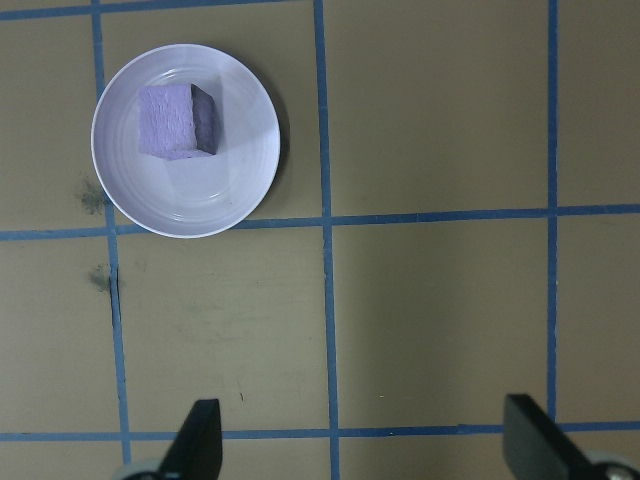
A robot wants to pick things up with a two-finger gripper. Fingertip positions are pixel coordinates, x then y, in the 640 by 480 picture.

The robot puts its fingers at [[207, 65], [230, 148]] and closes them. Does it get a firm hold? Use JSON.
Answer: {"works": false, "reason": "slips"}

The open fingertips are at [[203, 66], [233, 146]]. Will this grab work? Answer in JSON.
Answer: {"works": false, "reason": "slips"}

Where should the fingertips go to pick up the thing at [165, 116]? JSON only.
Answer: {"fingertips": [[135, 130], [220, 117]]}

